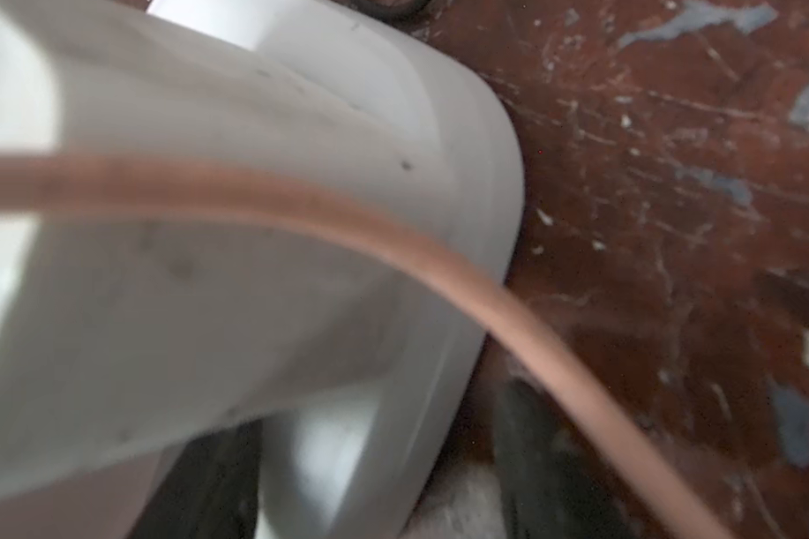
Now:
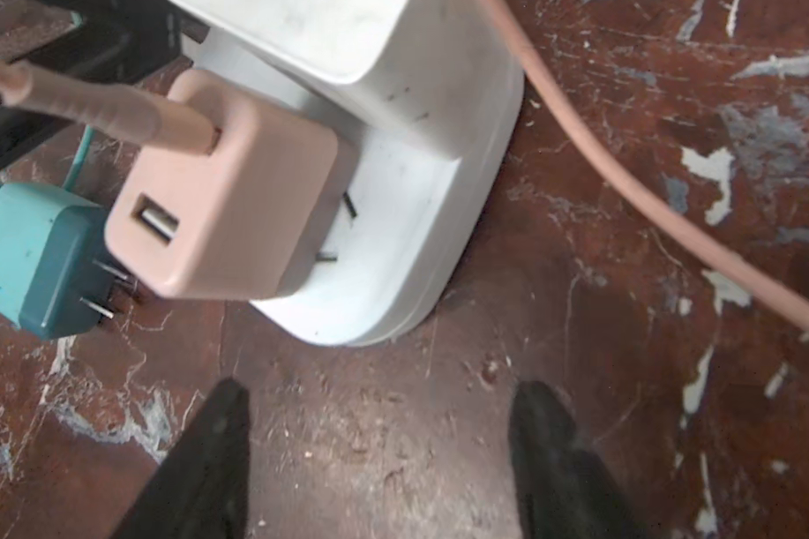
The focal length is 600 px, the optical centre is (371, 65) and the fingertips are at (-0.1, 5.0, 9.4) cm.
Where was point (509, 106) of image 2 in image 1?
[494, 232]
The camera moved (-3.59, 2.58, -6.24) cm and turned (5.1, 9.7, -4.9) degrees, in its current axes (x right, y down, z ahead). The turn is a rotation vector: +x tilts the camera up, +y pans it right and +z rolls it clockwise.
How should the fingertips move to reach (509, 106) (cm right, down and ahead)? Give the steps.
In image 1: (494, 232)
Lens distortion: small
With the camera's turn undone = (494, 232) rotated by (-5.1, -9.7, 4.9) degrees = (376, 293)
Shift in y = 293 - 106 = 187 px
Pixels from centre = 293 - 65 = 228 px
Depth = (focal length * move down - pixels from centre * move ahead) / shift = (600 * 2.58 - 228 * (-6.24)) / 187 = (1548 - (-1422.72)) / 187 = 2970.72 / 187 = 15.9 cm
Right of the camera = (x - centre x) * depth / focal length = (509 - 371) * 15.9 / 600 = 3.7 cm
Down from the camera = (y - centre y) * depth / focal length = (106 - 65) * 15.9 / 600 = 1.1 cm
From the fingertips = (right, down, depth) - fingertips = (3.7, 1.1, 15.9) - (-0.1, 5.0, 9.4) = (3.8, -3.9, 6.5) cm
Would the fingertips close on that exact spot? no
